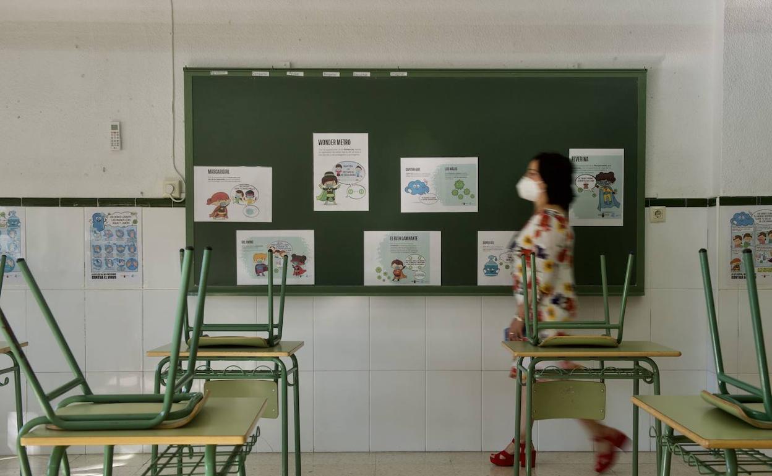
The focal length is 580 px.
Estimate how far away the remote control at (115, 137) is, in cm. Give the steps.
Opposite edges: (115, 121), (116, 150)
Real span across the line of sight ≈ 15.3 cm
Apparent span = √((116 − 115)² + (150 − 121)²) = 29 px
Depth = focal length × real span / apparent span = 580 × 15.3 / 29 = 306.0 cm
